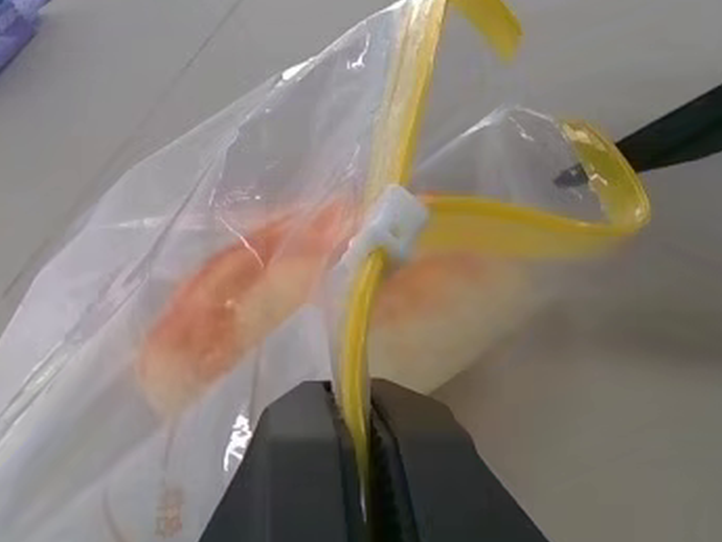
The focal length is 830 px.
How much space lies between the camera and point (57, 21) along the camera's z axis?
505mm

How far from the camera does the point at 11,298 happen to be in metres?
0.288

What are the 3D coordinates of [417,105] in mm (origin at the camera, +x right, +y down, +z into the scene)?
(7, -22, 117)

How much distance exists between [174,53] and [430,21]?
32.4 cm

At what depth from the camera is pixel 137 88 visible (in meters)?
0.406

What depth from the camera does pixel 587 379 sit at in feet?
0.703

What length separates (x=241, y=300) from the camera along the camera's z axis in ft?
0.562

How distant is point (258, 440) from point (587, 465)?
136 mm

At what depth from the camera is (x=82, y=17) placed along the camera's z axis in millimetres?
499

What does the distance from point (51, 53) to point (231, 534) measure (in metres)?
0.460

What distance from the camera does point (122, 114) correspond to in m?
0.388

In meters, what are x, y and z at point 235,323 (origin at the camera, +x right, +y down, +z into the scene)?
(-0.026, 0.011, 0.170)

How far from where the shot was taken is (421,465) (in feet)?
0.243

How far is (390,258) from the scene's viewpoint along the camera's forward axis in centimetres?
9.7

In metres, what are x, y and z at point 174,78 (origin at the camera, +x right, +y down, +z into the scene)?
(-0.092, -0.094, 0.408)

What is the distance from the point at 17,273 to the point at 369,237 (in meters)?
0.242

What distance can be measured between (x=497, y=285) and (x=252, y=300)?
0.249ft
